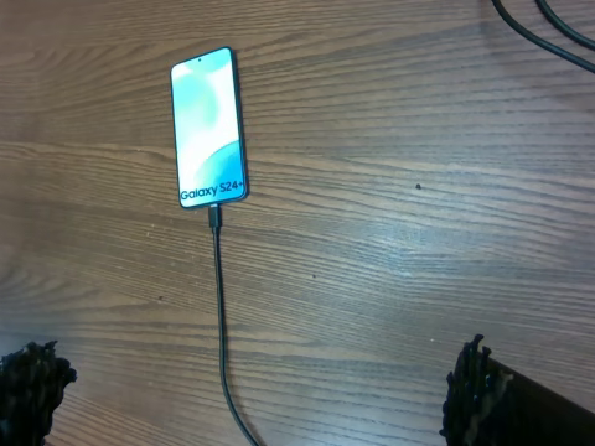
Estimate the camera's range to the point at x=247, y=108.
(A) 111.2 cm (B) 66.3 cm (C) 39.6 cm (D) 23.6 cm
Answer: (C) 39.6 cm
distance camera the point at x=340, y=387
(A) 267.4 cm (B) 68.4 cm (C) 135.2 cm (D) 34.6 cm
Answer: (D) 34.6 cm
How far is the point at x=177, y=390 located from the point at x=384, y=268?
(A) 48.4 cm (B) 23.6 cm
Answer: (B) 23.6 cm
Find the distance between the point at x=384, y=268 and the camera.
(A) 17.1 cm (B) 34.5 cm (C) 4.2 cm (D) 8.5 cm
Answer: (B) 34.5 cm
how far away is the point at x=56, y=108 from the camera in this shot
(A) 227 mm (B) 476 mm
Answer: (B) 476 mm
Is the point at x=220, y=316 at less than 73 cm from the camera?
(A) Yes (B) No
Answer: (A) Yes
